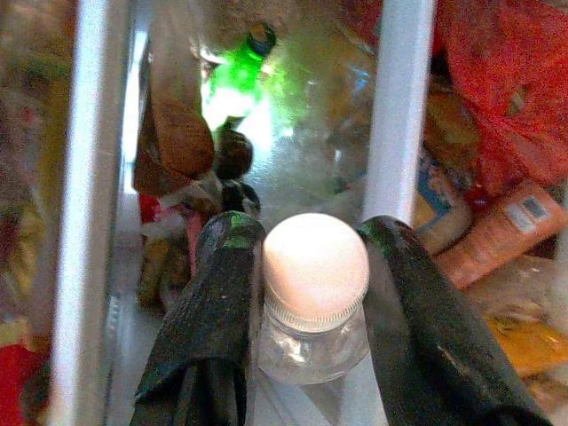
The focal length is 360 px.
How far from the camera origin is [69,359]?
14.7 cm

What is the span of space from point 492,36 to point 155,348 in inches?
12.42

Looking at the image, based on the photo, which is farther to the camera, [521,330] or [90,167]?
[521,330]

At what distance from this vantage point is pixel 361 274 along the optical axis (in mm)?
84

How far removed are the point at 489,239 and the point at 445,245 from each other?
0.039 m

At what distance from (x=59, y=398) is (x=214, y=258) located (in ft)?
0.413

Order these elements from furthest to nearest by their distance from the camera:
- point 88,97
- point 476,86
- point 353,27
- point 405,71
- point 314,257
1. point 353,27
2. point 476,86
3. point 405,71
4. point 88,97
5. point 314,257

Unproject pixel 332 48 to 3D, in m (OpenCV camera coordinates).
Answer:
(0.047, -0.170, 0.376)

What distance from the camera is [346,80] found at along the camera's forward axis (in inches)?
14.60

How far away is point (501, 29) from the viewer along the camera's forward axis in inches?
10.56

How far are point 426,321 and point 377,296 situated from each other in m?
0.022

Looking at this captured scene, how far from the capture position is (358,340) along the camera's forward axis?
3.96 inches

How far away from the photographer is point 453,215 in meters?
0.336

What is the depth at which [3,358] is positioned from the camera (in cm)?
13.0

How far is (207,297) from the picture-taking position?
2.52 inches

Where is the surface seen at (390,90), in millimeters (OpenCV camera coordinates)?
(64, -74, 221)

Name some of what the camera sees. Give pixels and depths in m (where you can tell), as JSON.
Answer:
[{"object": "green bottle", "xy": [244, 66]}, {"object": "white cap", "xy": [314, 267], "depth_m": 0.083}]

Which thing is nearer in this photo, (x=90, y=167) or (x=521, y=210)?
(x=90, y=167)
